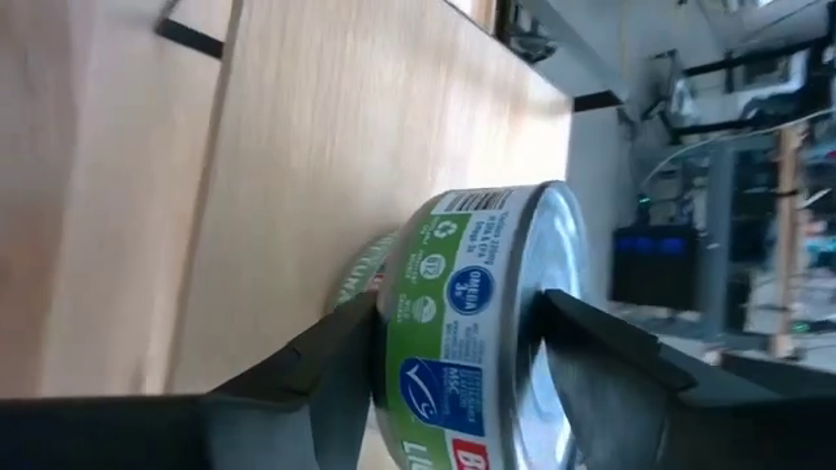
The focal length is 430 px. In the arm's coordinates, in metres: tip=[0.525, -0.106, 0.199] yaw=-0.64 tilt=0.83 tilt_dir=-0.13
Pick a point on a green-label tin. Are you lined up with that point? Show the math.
Green-label tin: at (477, 327)
Going straight down, the gripper lands at: (339, 288)
Offset right in the image ≈ -0.018 m, ignoring height (the point only appears right of the landing spot because of the viewpoint)
Offset up in the image ≈ 0.000 m
Image right, in the arm's axes = (cos(yaw), sin(yaw)) = (cos(-0.64), sin(-0.64)) = (0.802, -0.597)
Image up, in the arm's axes = (-sin(yaw), cos(yaw)) = (0.597, 0.802)
Move = offset right * image right + offset up * image up = -0.018 * (0.802, -0.597) + 0.000 * (0.597, 0.802) = (-0.014, 0.011) m
Goal = tip + move = (0.525, -0.106) + (-0.014, 0.011) = (0.511, -0.095) m
Length of the move = sqrt((-0.014)^2 + 0.011^2) = 0.018 m
Lined up (within 0.02 m)? 0.018 < 0.02, so yes
